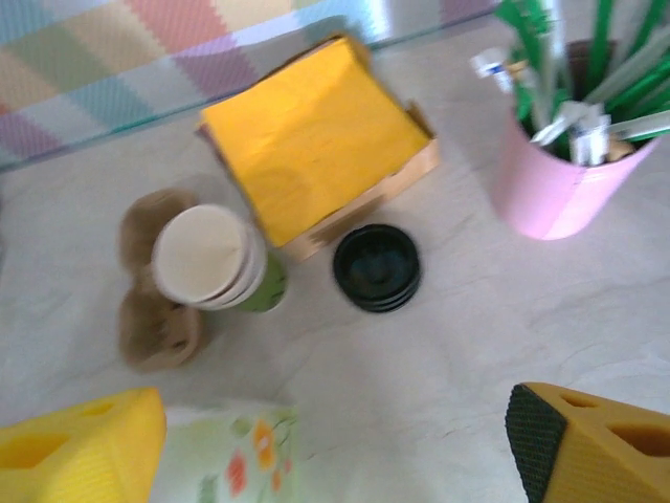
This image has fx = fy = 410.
1. For someone standing opposite the camera and facing it, is the lids to their right or left of the straw cup?
A) right B) left
A
2. Dragging the mouse pointer from the straw cup to the lids in this image, which way would it move, left or right?
A) right B) left
B
